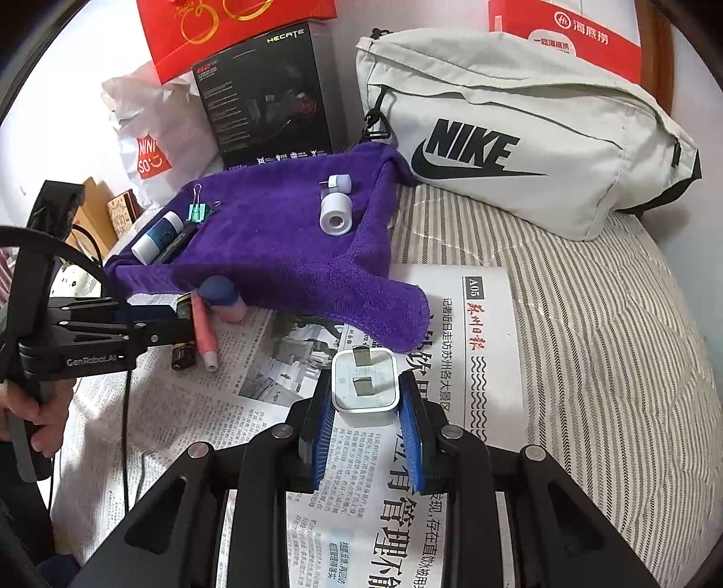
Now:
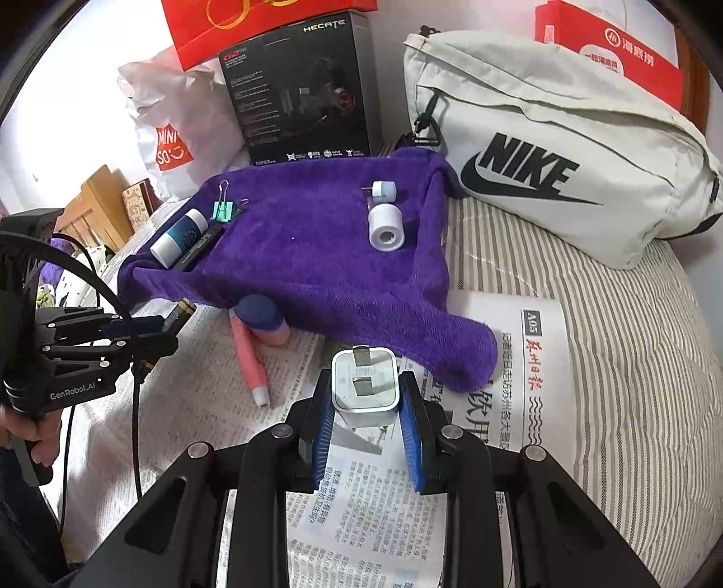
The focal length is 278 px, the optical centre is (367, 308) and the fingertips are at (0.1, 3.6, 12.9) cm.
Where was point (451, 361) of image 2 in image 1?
[388, 324]
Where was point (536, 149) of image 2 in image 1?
[476, 130]
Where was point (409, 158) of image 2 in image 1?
[365, 152]
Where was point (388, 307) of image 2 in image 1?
[325, 275]
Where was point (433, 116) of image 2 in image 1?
[381, 110]
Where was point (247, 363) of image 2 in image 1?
[200, 332]
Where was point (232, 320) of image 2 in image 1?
[193, 299]
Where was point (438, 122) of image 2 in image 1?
[387, 115]
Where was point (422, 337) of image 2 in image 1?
[361, 303]
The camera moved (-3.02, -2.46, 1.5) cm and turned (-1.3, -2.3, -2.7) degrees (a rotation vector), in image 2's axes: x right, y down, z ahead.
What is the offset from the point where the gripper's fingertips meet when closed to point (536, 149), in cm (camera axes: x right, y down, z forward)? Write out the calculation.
Match in image 1: (476, 130)
Lens distortion: too large to triangulate
Depth by eye ≈ 17.8 cm
Right of the camera ≈ 14.5 cm
Down from the camera ≈ -13.6 cm
Offset = (right, down, depth) − fingertips = (14.5, -13.6, 17.8) − (0.1, 3.6, 12.9) = (14.4, -17.2, 4.9) cm
Between the fingers? no
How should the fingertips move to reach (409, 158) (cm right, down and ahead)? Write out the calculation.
Match in image 1: (365, 152)
Lens distortion: too large to triangulate
Depth by eye ≈ 27.5 cm
Right of the camera ≈ 4.6 cm
Down from the camera ≈ -16.7 cm
Offset = (right, down, depth) − fingertips = (4.6, -16.7, 27.5) − (0.1, 3.6, 12.9) = (4.5, -20.3, 14.6) cm
Between the fingers? no
